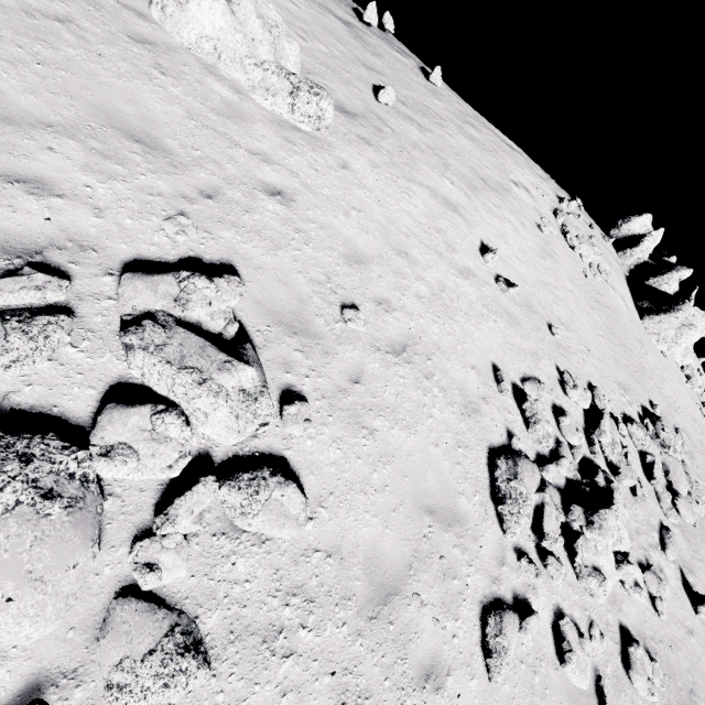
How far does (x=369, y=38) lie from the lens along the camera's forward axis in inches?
597

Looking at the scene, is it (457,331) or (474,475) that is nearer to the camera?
(474,475)

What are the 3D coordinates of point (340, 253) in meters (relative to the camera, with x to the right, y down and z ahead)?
(-0.25, -2.12, 7.57)

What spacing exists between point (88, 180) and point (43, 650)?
18.1 feet

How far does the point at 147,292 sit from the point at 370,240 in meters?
5.34

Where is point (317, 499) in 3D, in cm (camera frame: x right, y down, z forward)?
(-48, 202, 484)

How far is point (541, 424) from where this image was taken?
28.0ft

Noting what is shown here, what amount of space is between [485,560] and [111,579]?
5.52 m

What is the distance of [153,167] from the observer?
19.1ft

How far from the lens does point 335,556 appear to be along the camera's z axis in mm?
4621

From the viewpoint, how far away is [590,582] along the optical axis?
23.6ft

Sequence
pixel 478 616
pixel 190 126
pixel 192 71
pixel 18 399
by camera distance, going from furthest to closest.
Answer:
pixel 192 71 > pixel 190 126 > pixel 478 616 > pixel 18 399

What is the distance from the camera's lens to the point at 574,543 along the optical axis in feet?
24.6

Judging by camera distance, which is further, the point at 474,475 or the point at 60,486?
the point at 474,475

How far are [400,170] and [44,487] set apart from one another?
36.9 feet

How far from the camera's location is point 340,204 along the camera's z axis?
8.42 m

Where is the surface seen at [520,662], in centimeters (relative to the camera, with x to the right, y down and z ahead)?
(265, 490, 557)

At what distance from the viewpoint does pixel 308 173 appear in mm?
8297

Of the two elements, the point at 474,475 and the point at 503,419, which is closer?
the point at 474,475

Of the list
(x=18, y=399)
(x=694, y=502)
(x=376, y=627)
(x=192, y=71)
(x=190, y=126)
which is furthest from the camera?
(x=694, y=502)

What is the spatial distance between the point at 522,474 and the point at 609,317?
13.7 metres

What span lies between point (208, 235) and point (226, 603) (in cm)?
514

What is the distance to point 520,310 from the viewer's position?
11461 millimetres
